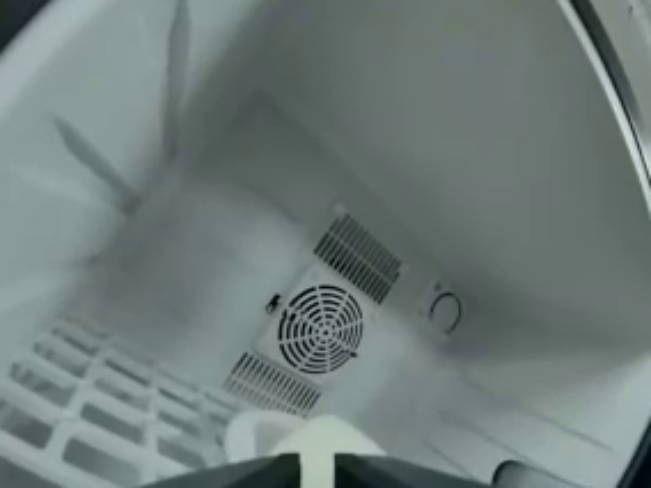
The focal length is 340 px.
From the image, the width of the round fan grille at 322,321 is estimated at 7.5 centimeters.
